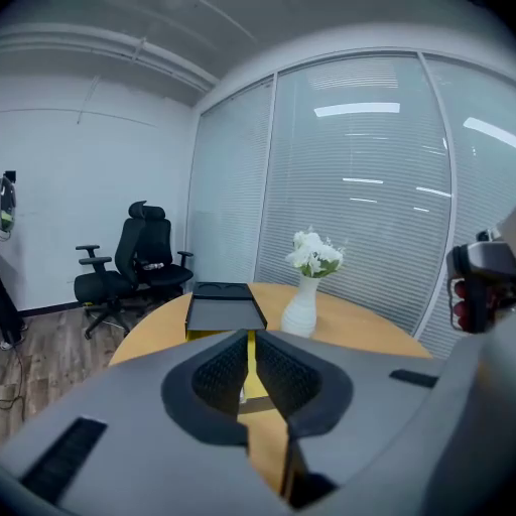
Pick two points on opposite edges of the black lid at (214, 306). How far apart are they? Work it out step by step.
True size ≈ 21.0 cm
Opposite edges: (188, 306), (258, 306)
Size in pixels = 258 − 188 = 70 px
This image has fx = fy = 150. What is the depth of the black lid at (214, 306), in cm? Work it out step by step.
Distance from the camera = focal length × true size ÷ size in pixels = 150 × 21.0 ÷ 70 = 45.0 cm
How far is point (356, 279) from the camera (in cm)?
69.9
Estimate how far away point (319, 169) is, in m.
0.76
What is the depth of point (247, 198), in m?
1.12
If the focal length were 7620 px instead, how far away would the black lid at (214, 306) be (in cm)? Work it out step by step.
Distance from the camera = focal length × true size ÷ size in pixels = 7620 × 21.0 ÷ 70 = 2286.0 cm
